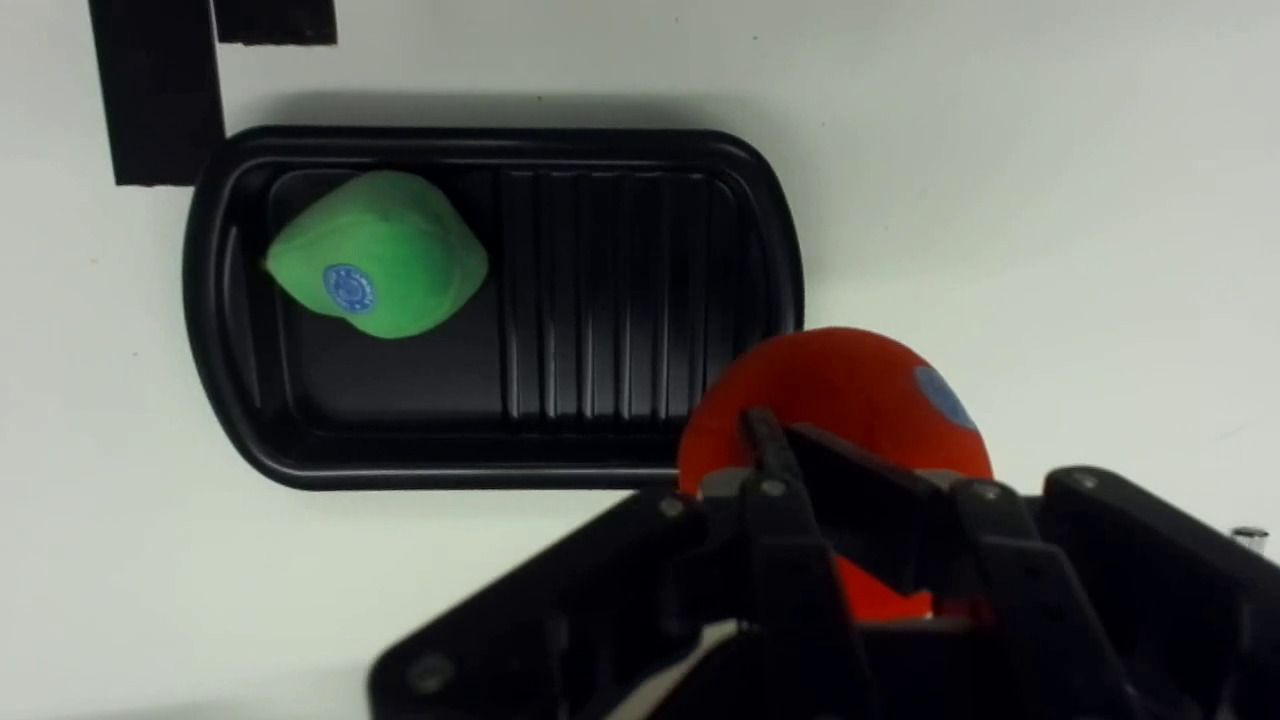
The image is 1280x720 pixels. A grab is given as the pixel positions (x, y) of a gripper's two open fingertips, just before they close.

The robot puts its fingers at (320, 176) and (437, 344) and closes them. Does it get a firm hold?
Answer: Yes

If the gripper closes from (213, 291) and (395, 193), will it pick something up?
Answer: No

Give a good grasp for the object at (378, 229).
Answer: [[323, 163], [430, 352]]

